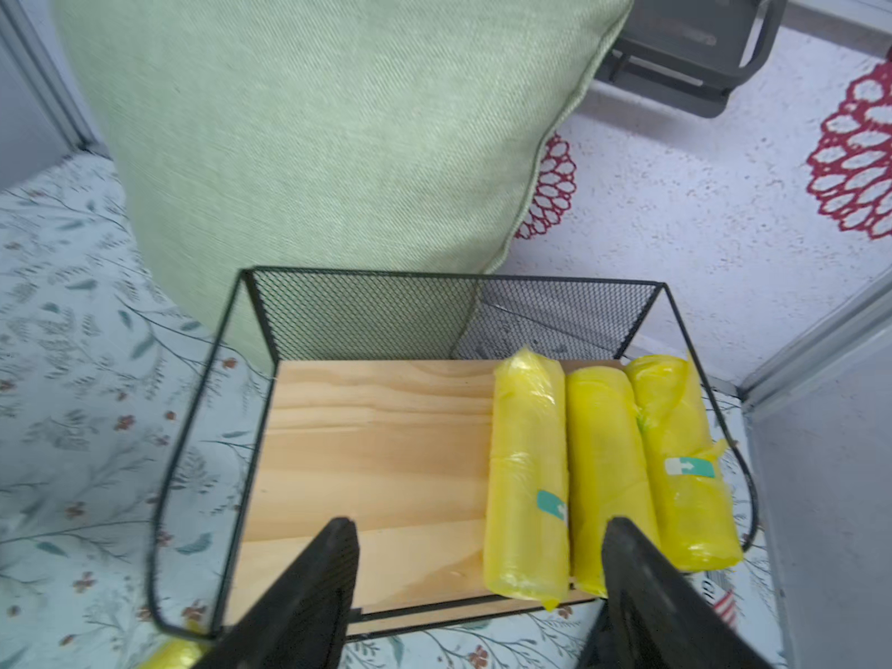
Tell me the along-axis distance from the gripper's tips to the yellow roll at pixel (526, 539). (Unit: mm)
66 millimetres
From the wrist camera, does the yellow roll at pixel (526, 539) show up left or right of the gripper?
right
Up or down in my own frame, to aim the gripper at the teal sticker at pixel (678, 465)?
down
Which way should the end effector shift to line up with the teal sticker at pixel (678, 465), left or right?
right
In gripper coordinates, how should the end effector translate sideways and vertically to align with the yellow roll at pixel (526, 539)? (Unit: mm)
24 millimetres right / 92 millimetres down
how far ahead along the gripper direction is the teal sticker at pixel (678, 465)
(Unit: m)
0.113 metres
